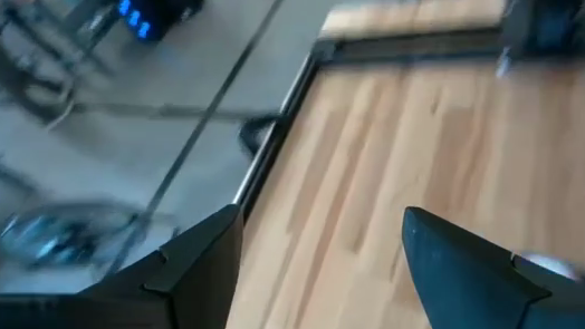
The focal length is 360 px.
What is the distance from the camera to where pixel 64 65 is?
3388 millimetres

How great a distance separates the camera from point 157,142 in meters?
2.327

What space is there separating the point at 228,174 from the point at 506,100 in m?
1.527

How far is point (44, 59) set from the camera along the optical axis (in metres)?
3.432

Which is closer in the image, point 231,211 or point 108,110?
point 231,211

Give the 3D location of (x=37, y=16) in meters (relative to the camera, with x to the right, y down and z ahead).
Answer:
(-2.175, -1.266, 3.045)

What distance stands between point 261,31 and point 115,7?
139.1 centimetres

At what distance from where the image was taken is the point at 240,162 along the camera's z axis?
188.9 cm

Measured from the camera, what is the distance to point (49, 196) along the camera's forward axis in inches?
97.39

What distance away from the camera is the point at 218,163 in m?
1.957

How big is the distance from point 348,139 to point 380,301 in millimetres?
246

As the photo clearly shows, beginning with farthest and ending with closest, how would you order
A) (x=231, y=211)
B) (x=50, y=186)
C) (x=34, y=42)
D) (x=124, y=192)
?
1. (x=34, y=42)
2. (x=50, y=186)
3. (x=124, y=192)
4. (x=231, y=211)

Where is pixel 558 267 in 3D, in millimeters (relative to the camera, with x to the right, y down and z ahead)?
(164, 63, 220)

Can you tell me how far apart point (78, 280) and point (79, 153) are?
1.146m

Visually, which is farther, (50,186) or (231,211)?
(50,186)

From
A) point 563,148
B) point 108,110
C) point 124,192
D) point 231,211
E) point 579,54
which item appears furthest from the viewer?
point 108,110

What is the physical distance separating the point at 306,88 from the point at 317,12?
1.986 meters

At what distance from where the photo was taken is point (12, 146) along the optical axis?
3176 millimetres

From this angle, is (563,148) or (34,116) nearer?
(563,148)

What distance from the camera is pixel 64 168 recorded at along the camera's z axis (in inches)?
103.19

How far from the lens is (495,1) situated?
0.595 metres

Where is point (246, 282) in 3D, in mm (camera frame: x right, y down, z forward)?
(-63, 160, 488)

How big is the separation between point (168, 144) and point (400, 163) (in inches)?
78.87
